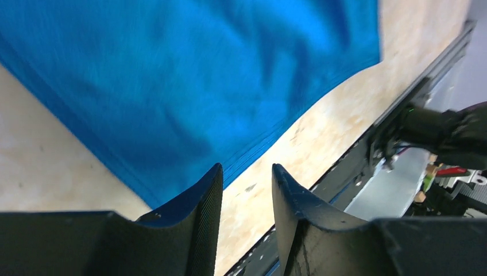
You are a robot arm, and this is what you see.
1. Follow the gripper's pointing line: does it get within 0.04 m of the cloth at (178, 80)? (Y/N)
N
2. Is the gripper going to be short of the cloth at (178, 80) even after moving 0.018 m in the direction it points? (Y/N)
Y
